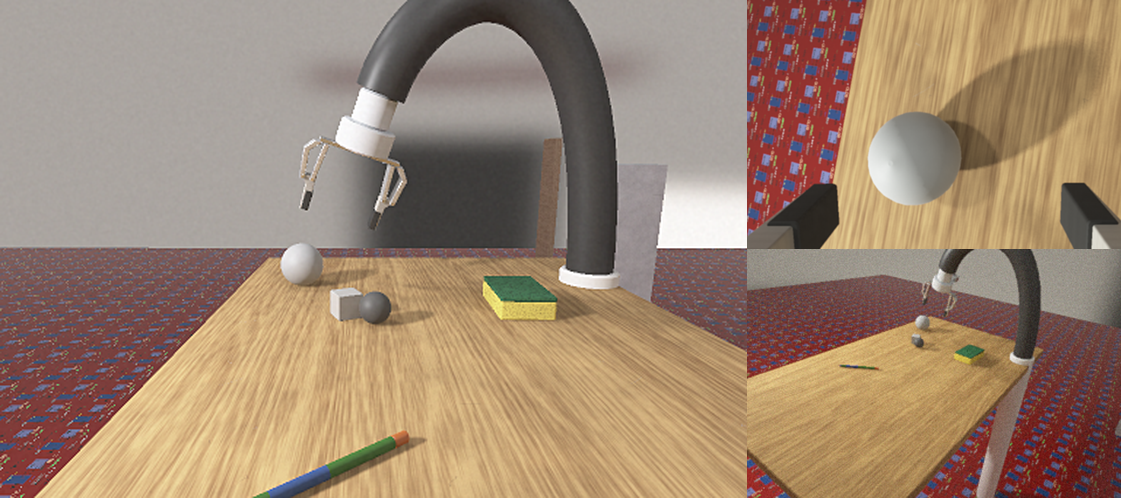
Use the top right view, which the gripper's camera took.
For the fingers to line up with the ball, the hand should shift 3 cm left.
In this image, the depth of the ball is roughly 19 cm.
